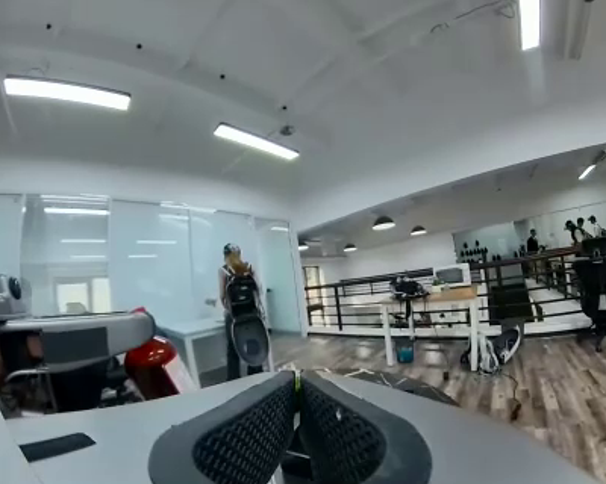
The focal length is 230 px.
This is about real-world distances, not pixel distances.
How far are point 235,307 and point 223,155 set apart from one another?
2827 mm

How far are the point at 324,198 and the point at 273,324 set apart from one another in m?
2.81

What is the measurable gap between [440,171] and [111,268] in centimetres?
442.9

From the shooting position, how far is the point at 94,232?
222.0 cm

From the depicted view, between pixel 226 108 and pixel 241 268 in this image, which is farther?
pixel 226 108

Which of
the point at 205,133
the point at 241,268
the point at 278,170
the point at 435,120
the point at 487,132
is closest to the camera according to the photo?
the point at 241,268

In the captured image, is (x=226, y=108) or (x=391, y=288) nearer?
(x=391, y=288)

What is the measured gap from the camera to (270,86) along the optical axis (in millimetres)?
2849

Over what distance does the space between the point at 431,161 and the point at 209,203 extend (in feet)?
10.88

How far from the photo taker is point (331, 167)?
4147mm

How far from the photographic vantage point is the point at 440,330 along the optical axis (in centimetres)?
293.4

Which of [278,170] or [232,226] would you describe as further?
[278,170]

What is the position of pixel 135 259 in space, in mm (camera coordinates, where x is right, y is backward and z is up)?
(-2103, -2480, -188)

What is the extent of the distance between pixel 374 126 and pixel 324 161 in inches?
44.01

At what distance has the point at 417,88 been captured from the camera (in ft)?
9.98

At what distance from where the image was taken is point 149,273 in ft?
8.38

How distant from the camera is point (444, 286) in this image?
226.9cm

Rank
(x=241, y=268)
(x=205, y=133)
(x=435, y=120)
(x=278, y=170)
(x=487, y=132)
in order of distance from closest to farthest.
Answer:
1. (x=241, y=268)
2. (x=487, y=132)
3. (x=435, y=120)
4. (x=205, y=133)
5. (x=278, y=170)

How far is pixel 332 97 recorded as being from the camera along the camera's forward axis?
3182mm

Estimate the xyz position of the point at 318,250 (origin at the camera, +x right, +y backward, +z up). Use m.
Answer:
(0.436, -6.179, -0.224)

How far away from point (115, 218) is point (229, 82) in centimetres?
229.0

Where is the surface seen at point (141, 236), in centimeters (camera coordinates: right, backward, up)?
(-208.0, -259.0, 9.9)

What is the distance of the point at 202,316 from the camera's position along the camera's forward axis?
9.457 feet
